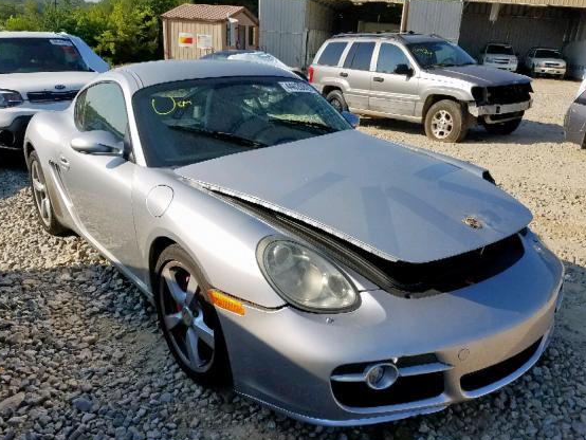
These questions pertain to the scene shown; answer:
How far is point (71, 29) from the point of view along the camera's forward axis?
97.1 feet

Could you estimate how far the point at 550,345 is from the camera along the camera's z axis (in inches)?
117

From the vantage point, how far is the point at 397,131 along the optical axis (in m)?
9.97

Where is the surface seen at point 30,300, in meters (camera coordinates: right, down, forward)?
(-1.82, 0.56, 3.46)

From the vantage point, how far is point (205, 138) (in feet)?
9.93

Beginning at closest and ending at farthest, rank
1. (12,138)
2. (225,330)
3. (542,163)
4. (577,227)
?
1. (225,330)
2. (577,227)
3. (12,138)
4. (542,163)

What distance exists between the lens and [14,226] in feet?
15.7

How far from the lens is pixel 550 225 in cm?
498

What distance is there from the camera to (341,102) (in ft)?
33.0

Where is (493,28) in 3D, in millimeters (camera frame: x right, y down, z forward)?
(11326, -10840, 28700)

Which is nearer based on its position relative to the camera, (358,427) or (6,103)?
(358,427)

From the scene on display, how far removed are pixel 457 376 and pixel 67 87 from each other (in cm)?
598

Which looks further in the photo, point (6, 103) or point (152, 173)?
point (6, 103)

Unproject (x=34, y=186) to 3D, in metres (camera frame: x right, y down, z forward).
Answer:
(-2.37, -0.30, 4.61)

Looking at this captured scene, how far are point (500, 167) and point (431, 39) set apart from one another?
141 inches

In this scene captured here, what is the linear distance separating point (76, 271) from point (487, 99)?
23.0ft

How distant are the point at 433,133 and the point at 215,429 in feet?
24.9

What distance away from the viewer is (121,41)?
2886 centimetres

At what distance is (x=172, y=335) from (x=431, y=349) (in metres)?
1.46

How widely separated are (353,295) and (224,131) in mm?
1511

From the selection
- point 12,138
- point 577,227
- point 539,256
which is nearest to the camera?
point 539,256

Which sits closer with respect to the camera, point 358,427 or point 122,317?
point 358,427

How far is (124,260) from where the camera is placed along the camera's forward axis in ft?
10.3
